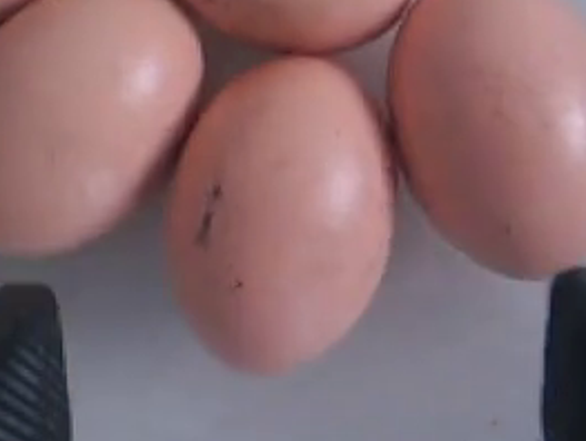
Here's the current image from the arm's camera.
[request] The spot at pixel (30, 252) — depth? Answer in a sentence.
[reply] Looking through the camera, the spot at pixel (30, 252) is about 0.200 m away.
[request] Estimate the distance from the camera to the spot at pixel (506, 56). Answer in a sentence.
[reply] The distance from the camera to the spot at pixel (506, 56) comes out to 0.194 m.
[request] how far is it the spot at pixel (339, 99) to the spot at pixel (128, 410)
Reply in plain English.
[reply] Straight-line distance, the spot at pixel (339, 99) to the spot at pixel (128, 410): 0.087 m.
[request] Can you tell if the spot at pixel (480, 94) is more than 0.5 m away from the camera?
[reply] no
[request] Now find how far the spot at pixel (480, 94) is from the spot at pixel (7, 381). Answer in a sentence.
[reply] The estimated distance from the spot at pixel (480, 94) to the spot at pixel (7, 381) is 0.116 m.
